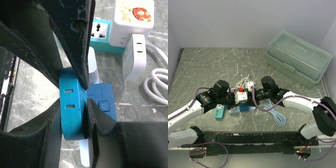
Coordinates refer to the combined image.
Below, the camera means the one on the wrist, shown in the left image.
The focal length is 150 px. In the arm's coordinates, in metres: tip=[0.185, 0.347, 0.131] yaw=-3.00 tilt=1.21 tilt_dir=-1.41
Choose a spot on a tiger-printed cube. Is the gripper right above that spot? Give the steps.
Tiger-printed cube: pixel (133, 19)
Going straight down, the gripper lands at: (75, 102)
Offset right in the picture ≈ 0.077 m
Offset up in the picture ≈ 0.122 m
Picture right, in the arm's axes = (cos(yaw), sin(yaw)) = (cos(-3.00), sin(-3.00)) = (-0.990, -0.141)
Picture up, in the arm's axes = (-sin(yaw), cos(yaw)) = (0.141, -0.990)
Move = offset right · picture right + offset up · picture up = 0.077 · (-0.990, -0.141) + 0.122 · (0.141, -0.990) = (-0.059, -0.132) m
Target = tip + move = (0.185, 0.347) + (-0.059, -0.132) = (0.126, 0.215) m
Distance to move = √((-0.059)² + (-0.132)²) = 0.145 m
Lined up (within 0.02 m)? 0.145 ≥ 0.02, so no
